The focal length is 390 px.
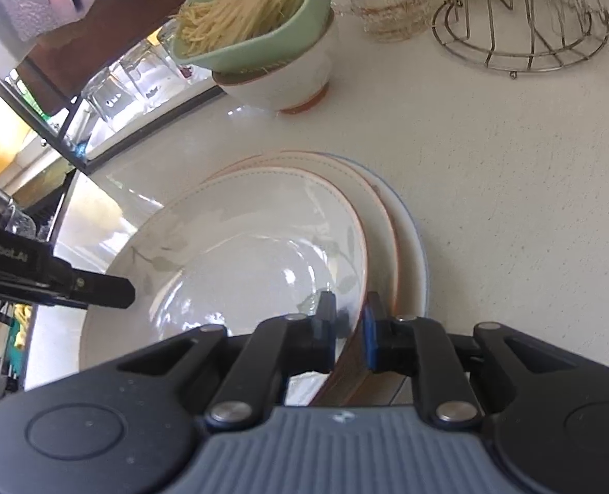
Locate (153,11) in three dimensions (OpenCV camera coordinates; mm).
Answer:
(-193, -279, 375)

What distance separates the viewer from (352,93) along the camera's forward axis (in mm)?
309

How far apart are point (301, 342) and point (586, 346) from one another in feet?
0.493

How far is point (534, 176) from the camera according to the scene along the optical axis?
0.659 feet

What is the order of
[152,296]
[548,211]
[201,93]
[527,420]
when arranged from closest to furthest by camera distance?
1. [527,420]
2. [548,211]
3. [152,296]
4. [201,93]

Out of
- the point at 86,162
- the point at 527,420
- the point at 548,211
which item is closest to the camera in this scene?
the point at 527,420

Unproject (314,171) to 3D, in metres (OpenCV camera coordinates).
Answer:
(0.005, -0.040, 0.199)

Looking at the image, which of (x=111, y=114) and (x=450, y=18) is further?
(x=111, y=114)

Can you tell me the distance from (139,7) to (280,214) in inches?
14.53

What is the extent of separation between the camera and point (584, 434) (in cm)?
4.2

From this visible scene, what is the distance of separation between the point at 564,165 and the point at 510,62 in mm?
112

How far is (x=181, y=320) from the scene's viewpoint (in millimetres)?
212

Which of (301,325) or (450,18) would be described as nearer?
(301,325)

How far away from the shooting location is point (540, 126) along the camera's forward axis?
21.2 cm

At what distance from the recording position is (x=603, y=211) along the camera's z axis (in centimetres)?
16.9

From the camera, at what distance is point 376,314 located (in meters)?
0.110

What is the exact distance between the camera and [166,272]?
0.739ft

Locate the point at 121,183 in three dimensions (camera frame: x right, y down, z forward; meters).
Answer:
(-0.222, -0.071, 0.420)

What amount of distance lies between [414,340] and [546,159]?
184mm

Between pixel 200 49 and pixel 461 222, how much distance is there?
241 mm

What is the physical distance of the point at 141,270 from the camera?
0.223 meters

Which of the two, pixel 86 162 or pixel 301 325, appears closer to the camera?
pixel 301 325

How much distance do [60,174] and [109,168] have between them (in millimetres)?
188
